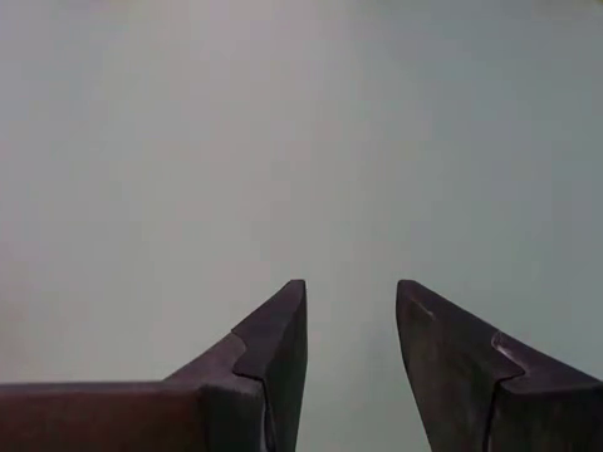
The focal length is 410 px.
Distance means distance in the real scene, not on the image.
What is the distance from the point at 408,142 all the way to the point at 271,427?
0.231m

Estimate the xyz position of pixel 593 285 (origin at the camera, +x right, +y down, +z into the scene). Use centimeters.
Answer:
(16.6, 3.4, 22.4)

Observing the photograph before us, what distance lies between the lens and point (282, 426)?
7.1 centimetres

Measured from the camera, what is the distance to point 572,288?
0.224 metres

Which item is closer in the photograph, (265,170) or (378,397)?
(378,397)

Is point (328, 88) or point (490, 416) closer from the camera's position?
point (490, 416)

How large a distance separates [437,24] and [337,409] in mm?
272

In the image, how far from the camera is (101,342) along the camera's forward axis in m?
0.232

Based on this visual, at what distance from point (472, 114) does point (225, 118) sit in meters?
0.167

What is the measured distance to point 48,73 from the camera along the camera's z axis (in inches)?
11.91

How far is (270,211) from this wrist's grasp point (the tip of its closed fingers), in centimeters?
15.0

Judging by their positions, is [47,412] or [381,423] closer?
[47,412]

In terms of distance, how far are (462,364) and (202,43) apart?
11.88 inches

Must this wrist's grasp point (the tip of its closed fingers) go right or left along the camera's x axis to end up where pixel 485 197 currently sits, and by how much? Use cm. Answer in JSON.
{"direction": "right", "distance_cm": 10.0}

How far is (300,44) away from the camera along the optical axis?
297 mm

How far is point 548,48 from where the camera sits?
28.2cm

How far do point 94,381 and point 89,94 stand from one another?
0.195 metres

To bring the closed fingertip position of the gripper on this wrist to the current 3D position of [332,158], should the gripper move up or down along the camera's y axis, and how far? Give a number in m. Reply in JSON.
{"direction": "up", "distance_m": 0.063}

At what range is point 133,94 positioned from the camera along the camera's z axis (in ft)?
0.955

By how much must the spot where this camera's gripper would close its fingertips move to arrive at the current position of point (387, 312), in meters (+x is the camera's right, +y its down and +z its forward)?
(0.035, 0.028, 0.118)

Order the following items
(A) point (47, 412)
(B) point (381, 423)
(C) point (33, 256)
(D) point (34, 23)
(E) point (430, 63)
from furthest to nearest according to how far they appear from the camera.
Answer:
(D) point (34, 23)
(E) point (430, 63)
(C) point (33, 256)
(B) point (381, 423)
(A) point (47, 412)

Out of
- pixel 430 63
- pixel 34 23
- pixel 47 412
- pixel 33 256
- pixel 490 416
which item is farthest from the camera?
pixel 34 23

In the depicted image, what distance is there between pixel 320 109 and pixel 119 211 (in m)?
0.147

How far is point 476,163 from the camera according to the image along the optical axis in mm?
255

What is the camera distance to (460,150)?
0.850ft

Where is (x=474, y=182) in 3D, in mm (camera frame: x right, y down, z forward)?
(108, -27, 251)

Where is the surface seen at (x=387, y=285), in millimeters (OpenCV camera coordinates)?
(50, 34, 232)
